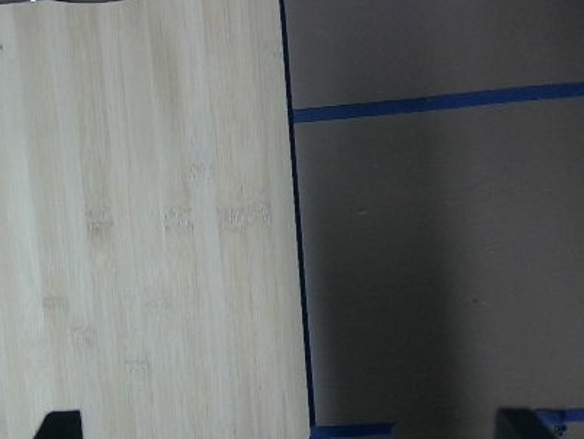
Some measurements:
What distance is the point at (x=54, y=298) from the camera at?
about 0.478 m
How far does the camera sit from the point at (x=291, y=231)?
about 0.480 m
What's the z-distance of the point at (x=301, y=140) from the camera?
about 0.482 m
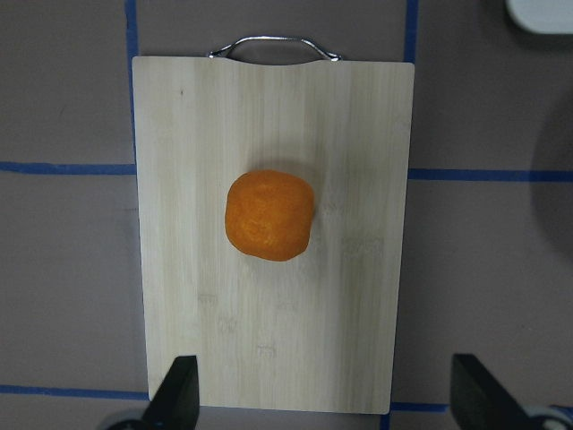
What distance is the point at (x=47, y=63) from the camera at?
about 0.325 m
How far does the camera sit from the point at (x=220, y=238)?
about 0.318 m
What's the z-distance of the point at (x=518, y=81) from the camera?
about 0.318 m
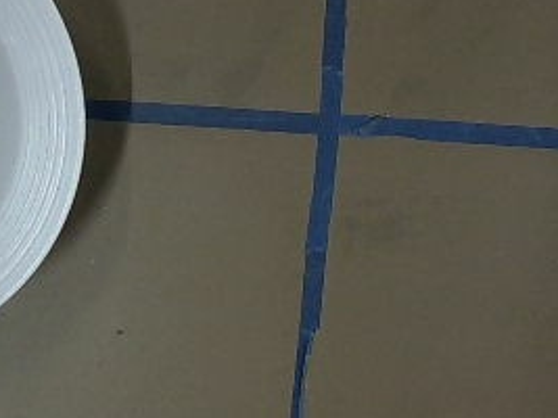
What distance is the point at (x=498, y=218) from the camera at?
about 0.475 m
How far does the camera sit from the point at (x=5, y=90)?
about 0.431 m
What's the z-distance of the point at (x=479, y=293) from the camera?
about 0.483 m
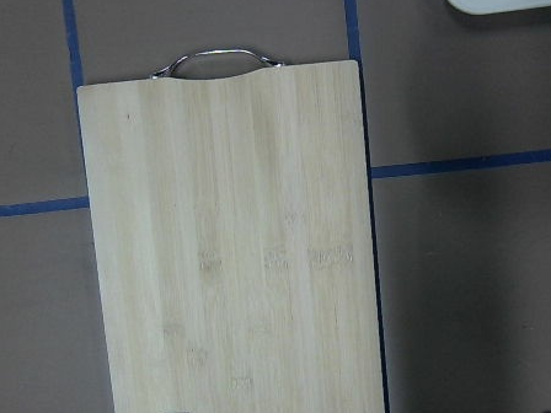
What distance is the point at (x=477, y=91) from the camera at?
about 0.468 m
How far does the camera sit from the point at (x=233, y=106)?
about 0.480 m
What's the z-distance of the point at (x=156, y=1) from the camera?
about 0.497 m
